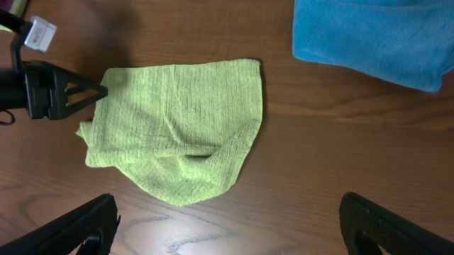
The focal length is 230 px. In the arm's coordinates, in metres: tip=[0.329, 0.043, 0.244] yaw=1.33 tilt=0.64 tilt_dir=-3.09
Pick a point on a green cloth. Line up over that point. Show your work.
Green cloth: at (172, 129)
Going straight down, the gripper lands at: (260, 180)
Offset right in the picture: about -0.138 m
Offset up in the picture: about 0.077 m
Picture right, in the arm's axes = (cos(yaw), sin(yaw)) = (cos(1.33), sin(1.33)) = (0.238, 0.971)
Picture up, in the arm's axes = (-sin(yaw), cos(yaw)) = (-0.971, 0.238)
Move = offset right * picture right + offset up * picture up = -0.138 * (0.238, 0.971) + 0.077 * (-0.971, 0.238) = (-0.108, -0.116) m
Target = tip + move = (0.329, 0.043) + (-0.108, -0.116) = (0.221, -0.073) m
Length of the move = sqrt((-0.108)^2 + (-0.116)^2) = 0.158 m
Lined up already (within 0.02 m)? 0.158 >= 0.02, so no
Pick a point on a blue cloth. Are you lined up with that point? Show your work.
Blue cloth: at (384, 37)
Going straight down, the gripper lands at: (260, 180)
Offset right in the picture: about 0.157 m
Offset up in the picture: about 0.177 m
Picture right, in the arm's axes = (cos(yaw), sin(yaw)) = (cos(1.33), sin(1.33)) = (0.238, 0.971)
Picture up, in the arm's axes = (-sin(yaw), cos(yaw)) = (-0.971, 0.238)
Move = offset right * picture right + offset up * picture up = 0.157 * (0.238, 0.971) + 0.177 * (-0.971, 0.238) = (-0.135, 0.195) m
Target = tip + move = (0.329, 0.043) + (-0.135, 0.195) = (0.194, 0.238) m
Length of the move = sqrt((-0.135)^2 + 0.195^2) = 0.237 m
Lined up (within 0.02 m)? 0.237 >= 0.02, so no
